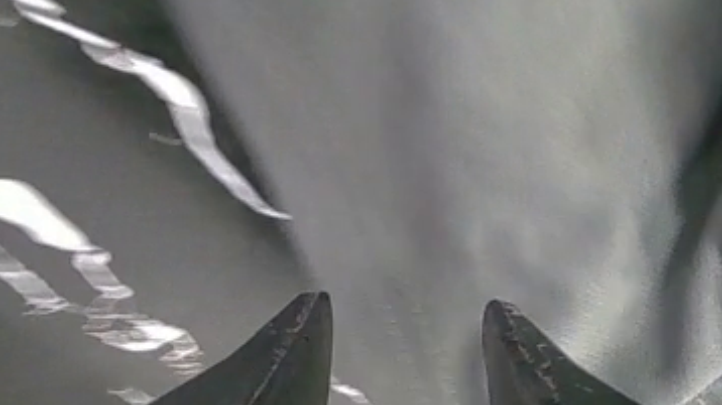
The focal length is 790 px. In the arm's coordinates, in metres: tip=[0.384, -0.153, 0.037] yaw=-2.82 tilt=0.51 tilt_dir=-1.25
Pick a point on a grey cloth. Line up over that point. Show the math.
Grey cloth: pixel (646, 39)
Where the gripper would land: (409, 271)
Offset right in the image ≈ 0.046 m
Offset up in the image ≈ 0.051 m
Image right, in the arm's axes = (cos(yaw), sin(yaw)) = (cos(-2.82), sin(-2.82)) = (-0.949, -0.316)
Image up, in the arm's axes = (-sin(yaw), cos(yaw)) = (0.316, -0.949)
Move = offset right × image right + offset up × image up = 0.046 × (-0.949, -0.316) + 0.051 × (0.316, -0.949) = (-0.028, -0.063) m
New position = tip + move = (0.384, -0.153) + (-0.028, -0.063) = (0.356, -0.216) m
Length of the move = √((-0.028)² + (-0.063)²) = 0.069 m
Already lined up (within 0.02 m)? 0.069 ≥ 0.02, so no
